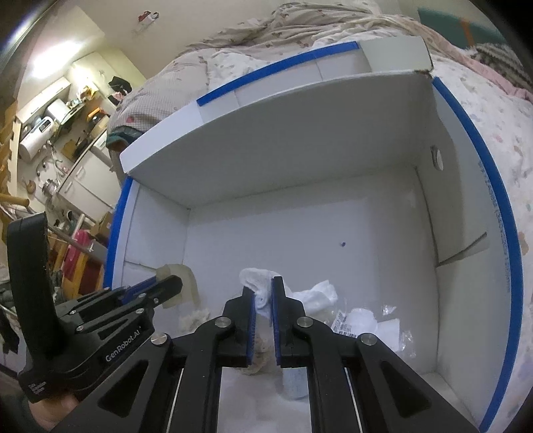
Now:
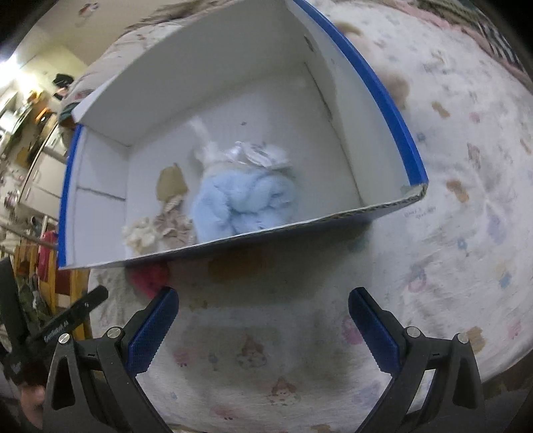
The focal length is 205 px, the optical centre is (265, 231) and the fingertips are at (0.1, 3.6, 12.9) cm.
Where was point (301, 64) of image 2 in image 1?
[411, 168]
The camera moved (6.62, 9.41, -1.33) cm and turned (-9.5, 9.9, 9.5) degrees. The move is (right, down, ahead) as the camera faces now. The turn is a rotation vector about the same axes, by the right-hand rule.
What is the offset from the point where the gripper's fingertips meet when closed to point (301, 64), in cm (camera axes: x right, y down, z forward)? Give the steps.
Same point in image 1: (411, 168)
Lens distortion: too large to triangulate
Depth ~ 19.7 cm
Right of the camera ~ 4.8 cm
Down from the camera ~ -21.6 cm
Offset = (right, down, depth) - fingertips = (4.8, -21.6, 19.7) - (0.1, 3.6, 12.9) = (4.7, -25.2, 6.8) cm
Between the fingers? no
